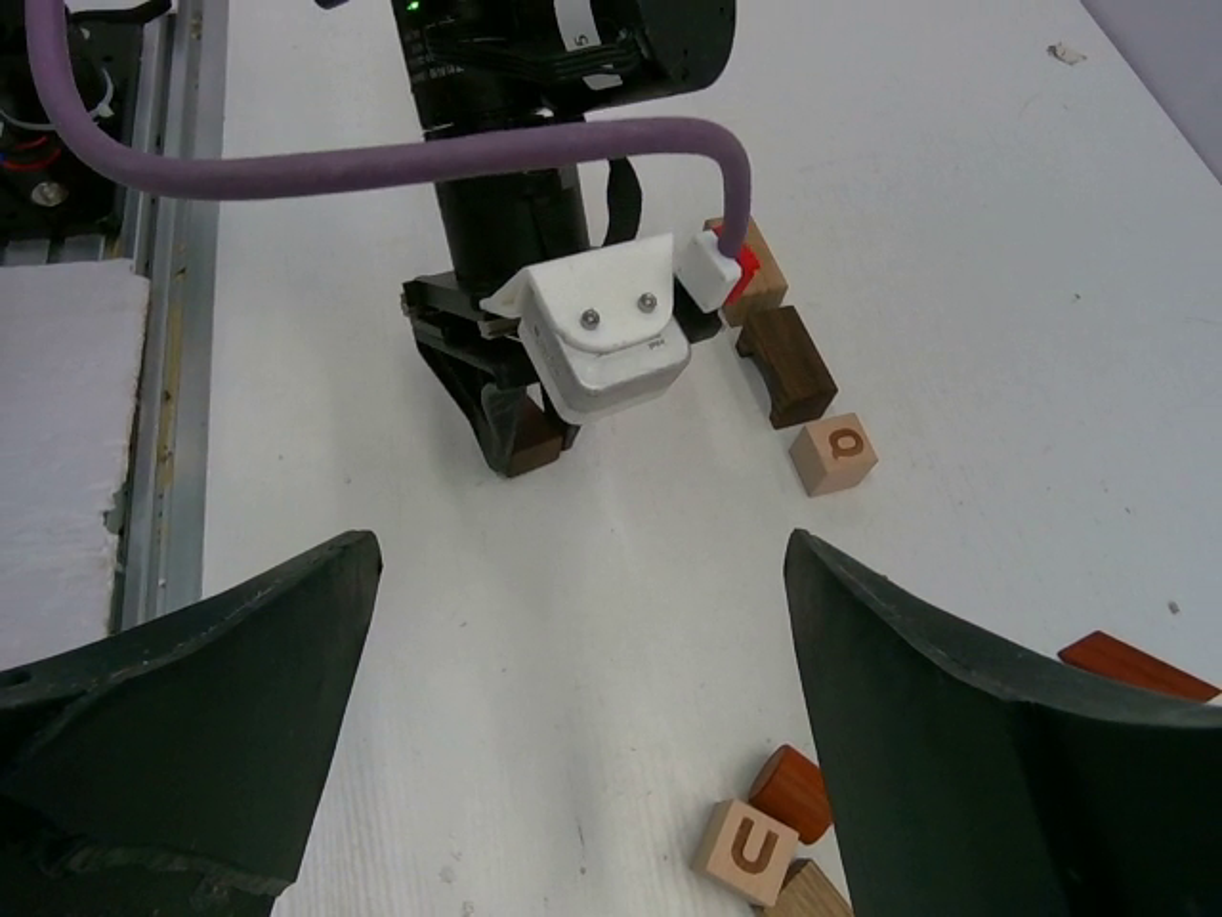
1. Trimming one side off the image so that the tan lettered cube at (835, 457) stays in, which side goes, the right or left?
left
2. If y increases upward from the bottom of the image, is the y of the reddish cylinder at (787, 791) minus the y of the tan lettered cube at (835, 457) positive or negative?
negative
